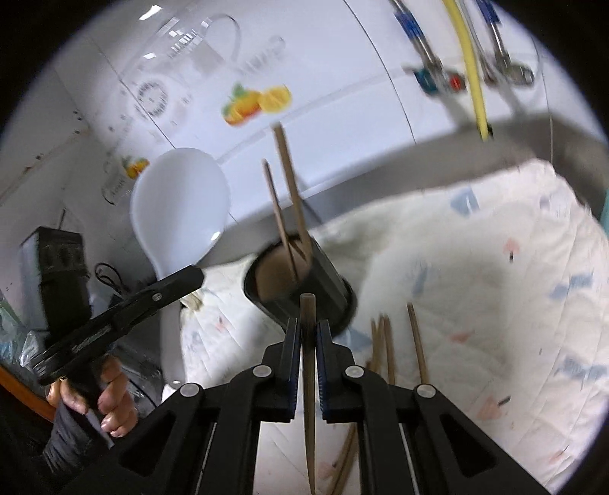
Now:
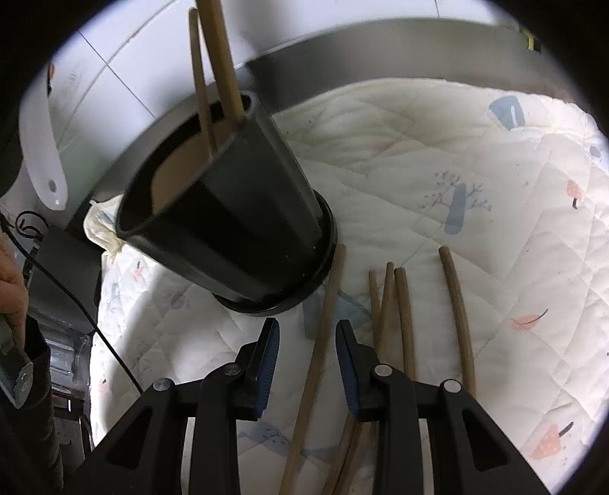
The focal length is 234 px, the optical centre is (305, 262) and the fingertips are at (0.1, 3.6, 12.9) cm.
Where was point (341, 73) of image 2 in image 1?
[355, 199]
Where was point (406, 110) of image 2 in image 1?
[395, 220]
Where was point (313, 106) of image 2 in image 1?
[340, 222]
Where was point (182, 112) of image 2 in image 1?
[262, 227]
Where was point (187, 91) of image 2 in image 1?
[264, 211]
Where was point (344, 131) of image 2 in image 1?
[359, 238]
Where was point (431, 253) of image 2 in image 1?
[403, 306]
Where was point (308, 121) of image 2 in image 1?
[337, 232]
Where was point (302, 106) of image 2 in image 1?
[333, 223]
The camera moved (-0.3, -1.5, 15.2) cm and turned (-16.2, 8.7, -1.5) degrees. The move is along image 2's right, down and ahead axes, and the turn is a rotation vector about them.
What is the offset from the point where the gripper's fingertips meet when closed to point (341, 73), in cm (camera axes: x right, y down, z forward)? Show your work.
Same point in image 1: (355, 199)
Lens distortion: too large to triangulate
Depth by eye ~ 15.8 cm
Right of the camera ~ 3.2 cm
Down from the camera ~ -17.1 cm
Offset = (right, down, depth) - fingertips = (3.2, -17.1, 15.8) - (0.1, 3.6, 12.9) = (3.1, -20.7, 2.9) cm
Between the fingers? no
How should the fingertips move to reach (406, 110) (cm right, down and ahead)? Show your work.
Same point in image 1: (395, 220)
Lens distortion: too large to triangulate
Depth by eye ~ 16.6 cm
Right of the camera ~ 9.2 cm
Down from the camera ~ -13.9 cm
Offset = (right, down, depth) - fingertips = (9.2, -13.9, 16.6) - (0.1, 3.6, 12.9) = (9.1, -17.5, 3.7) cm
Between the fingers? no
